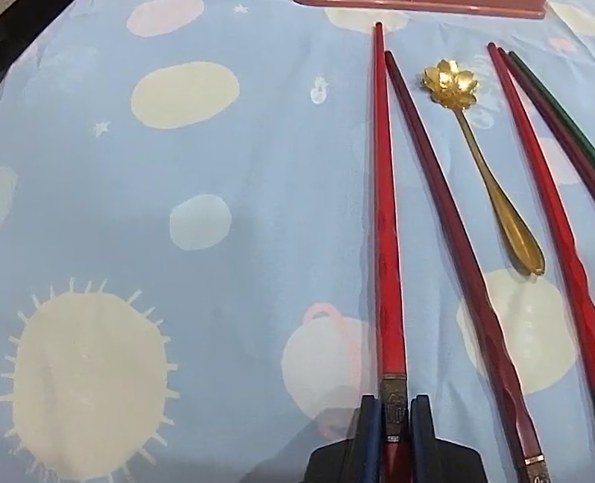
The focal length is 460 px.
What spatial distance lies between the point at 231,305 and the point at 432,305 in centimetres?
6.5

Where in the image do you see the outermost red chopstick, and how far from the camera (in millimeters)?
[389, 245], 153 millimeters

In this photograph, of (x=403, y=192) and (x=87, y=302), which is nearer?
(x=87, y=302)

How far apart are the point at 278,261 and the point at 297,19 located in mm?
160

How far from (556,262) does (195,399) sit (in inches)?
5.27

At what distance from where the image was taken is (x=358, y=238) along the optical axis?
157mm

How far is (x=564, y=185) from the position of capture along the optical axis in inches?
6.73

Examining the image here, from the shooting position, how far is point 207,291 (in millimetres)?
147

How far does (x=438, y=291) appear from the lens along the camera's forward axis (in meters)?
0.145

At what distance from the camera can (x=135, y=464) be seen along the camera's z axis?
11.6cm

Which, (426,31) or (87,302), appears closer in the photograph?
(87,302)

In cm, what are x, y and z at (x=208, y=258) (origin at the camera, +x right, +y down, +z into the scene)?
(-3.0, 0.5, 15.4)

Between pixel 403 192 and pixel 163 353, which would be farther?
pixel 403 192

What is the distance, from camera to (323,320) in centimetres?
14.0

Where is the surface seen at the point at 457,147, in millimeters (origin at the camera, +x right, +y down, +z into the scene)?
(66, -41, 183)

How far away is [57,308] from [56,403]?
0.033 m

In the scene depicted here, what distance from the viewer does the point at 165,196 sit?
0.171 m

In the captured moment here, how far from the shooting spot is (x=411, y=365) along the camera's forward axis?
130mm
